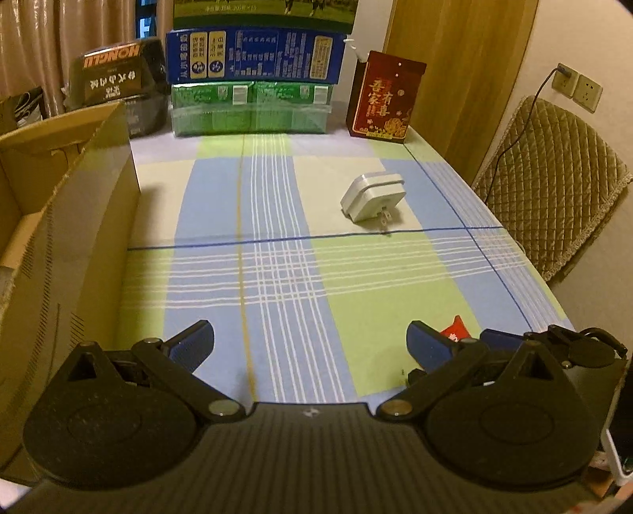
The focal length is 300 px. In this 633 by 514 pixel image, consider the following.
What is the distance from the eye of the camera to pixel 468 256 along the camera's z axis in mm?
333

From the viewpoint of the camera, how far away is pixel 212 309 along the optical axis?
0.798 feet

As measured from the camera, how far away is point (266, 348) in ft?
0.743

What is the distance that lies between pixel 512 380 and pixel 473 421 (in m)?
0.022

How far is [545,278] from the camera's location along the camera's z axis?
24.85 inches

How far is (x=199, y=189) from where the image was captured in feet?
1.162

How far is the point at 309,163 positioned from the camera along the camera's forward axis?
1.409 feet

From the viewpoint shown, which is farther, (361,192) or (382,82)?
(382,82)

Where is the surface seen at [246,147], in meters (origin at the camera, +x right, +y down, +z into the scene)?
(-0.103, -0.161, 0.441)

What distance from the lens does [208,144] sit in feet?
1.435

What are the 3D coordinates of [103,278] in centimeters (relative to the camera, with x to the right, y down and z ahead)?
(-16.9, 2.4, 19.7)

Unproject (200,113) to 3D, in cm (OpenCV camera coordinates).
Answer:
(-18.0, -22.2, 42.0)

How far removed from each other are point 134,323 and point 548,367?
0.277 meters

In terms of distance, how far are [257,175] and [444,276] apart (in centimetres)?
27.1

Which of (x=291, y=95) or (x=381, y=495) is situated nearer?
(x=381, y=495)

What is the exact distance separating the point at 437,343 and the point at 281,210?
0.272 m

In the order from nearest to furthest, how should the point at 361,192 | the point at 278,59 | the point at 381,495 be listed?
the point at 381,495
the point at 361,192
the point at 278,59

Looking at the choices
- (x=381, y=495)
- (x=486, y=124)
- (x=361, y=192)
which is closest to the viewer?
(x=381, y=495)

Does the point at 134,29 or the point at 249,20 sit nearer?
the point at 249,20

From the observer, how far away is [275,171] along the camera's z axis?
15.92 inches

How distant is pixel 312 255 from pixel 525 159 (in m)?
0.793

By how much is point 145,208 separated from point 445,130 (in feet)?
2.824

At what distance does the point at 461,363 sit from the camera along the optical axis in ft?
0.251
